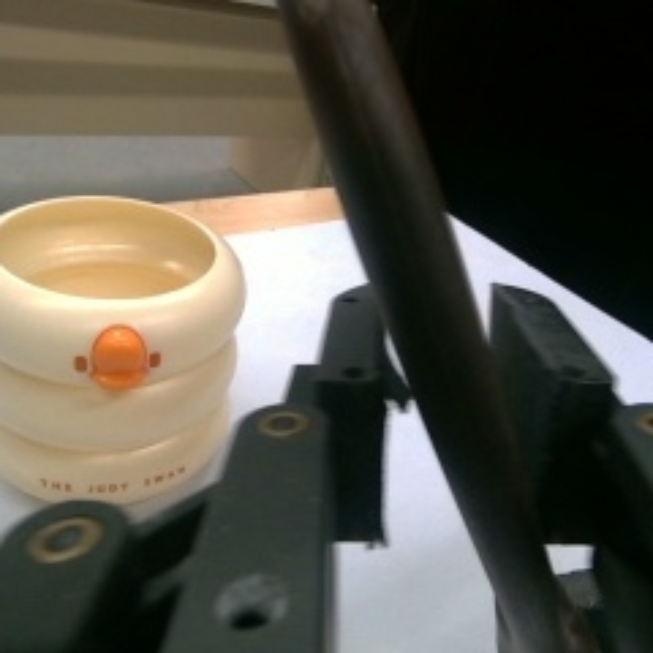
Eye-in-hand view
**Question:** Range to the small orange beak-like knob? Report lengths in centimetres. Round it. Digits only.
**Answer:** 19

